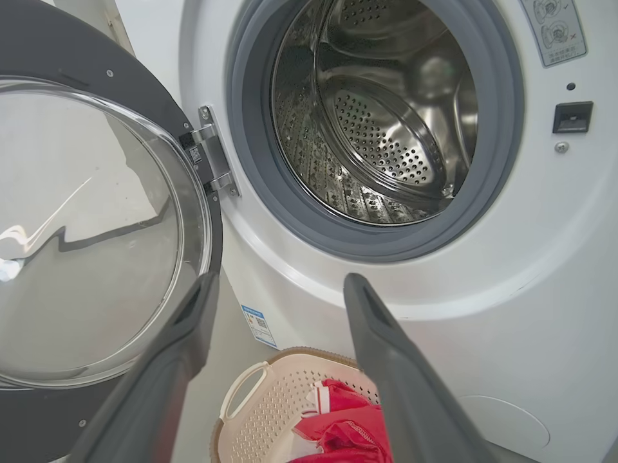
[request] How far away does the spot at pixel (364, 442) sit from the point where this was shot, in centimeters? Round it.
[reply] I'd say 34 centimeters.
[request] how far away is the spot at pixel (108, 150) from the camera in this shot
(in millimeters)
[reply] It's roughly 313 millimeters from the lens.
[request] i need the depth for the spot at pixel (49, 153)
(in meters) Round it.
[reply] The spot at pixel (49, 153) sits about 0.26 meters away.
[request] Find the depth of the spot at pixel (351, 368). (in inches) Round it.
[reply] It's about 17 inches away.
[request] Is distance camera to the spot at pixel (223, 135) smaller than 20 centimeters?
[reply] no
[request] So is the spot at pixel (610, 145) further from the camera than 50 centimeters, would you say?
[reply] no
